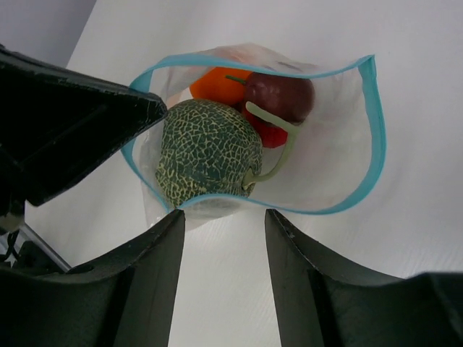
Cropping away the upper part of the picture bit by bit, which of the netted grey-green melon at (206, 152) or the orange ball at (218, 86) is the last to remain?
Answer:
The netted grey-green melon
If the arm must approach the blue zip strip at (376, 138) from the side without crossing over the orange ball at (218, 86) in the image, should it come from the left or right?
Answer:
Right
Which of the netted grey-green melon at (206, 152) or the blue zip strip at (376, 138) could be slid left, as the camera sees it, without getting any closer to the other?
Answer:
The netted grey-green melon
